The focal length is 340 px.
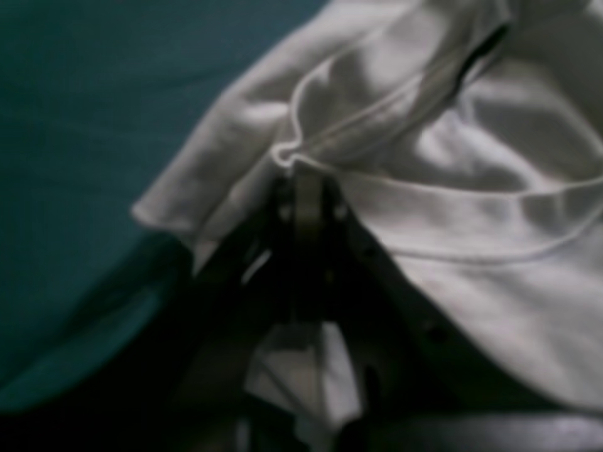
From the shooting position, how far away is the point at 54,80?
4.83 inches

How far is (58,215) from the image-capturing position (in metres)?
0.120

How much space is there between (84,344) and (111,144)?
72 mm

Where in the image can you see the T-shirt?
(496, 207)

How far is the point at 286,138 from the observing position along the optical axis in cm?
11.7

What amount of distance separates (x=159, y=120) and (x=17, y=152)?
1.88 inches

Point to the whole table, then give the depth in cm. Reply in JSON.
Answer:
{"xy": [26, 126], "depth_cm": 11.9}

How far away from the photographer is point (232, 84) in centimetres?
14.1

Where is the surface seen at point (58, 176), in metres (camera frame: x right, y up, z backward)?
(-0.085, 0.017, -0.121)

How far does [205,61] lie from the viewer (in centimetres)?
13.8

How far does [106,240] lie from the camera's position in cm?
12.4

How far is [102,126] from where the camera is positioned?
4.97 inches

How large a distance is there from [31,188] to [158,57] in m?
0.066

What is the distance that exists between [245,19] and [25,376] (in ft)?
0.514

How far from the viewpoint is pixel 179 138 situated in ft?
0.438

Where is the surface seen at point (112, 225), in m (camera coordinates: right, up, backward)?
(-0.069, 0.000, -0.125)
